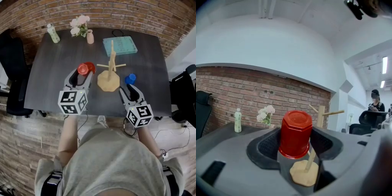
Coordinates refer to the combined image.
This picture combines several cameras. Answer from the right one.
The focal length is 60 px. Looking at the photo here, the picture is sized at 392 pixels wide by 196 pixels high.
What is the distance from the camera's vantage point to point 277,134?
9.5 cm

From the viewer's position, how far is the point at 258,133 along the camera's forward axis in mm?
74

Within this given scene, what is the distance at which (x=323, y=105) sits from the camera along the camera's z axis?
0.952 metres

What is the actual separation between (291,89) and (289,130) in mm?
701

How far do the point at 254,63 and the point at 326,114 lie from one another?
0.762 meters

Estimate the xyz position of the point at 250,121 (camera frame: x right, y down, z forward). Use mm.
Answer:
(-515, 277, 556)

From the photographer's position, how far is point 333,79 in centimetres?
91.7

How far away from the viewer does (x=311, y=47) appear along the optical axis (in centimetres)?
80.4

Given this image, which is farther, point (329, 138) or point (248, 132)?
point (248, 132)

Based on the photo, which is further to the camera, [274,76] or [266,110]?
[274,76]

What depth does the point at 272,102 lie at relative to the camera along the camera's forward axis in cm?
67.2

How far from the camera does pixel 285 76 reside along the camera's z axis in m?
0.696

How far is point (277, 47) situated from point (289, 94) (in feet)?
2.189

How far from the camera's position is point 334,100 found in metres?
0.948

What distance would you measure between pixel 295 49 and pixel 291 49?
0.065m

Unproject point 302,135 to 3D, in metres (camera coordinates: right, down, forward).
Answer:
(0.014, 0.063, 0.087)

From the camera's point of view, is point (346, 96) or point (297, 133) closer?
point (297, 133)
